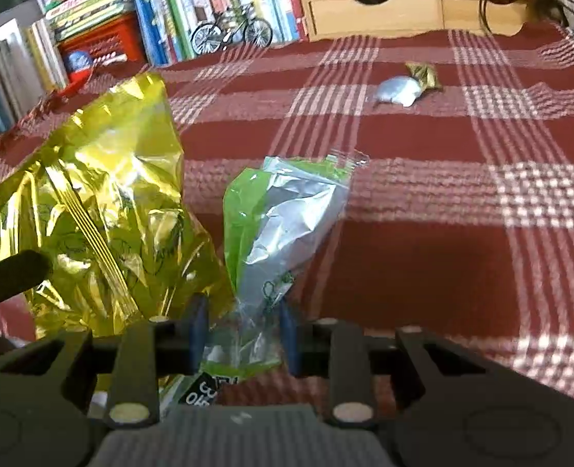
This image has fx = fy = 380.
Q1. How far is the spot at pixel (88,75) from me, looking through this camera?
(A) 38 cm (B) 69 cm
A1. (B) 69 cm

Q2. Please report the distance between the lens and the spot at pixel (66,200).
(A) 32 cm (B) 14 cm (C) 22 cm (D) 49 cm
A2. (B) 14 cm

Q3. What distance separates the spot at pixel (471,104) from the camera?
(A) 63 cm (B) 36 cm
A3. (B) 36 cm

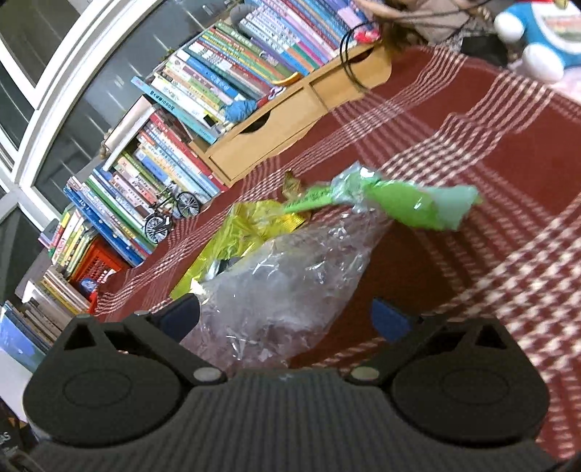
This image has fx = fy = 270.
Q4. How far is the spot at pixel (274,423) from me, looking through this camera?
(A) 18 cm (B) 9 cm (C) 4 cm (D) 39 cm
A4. (C) 4 cm

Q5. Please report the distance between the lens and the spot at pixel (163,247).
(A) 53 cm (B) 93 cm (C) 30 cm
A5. (A) 53 cm

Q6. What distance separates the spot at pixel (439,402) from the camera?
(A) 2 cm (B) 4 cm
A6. (B) 4 cm

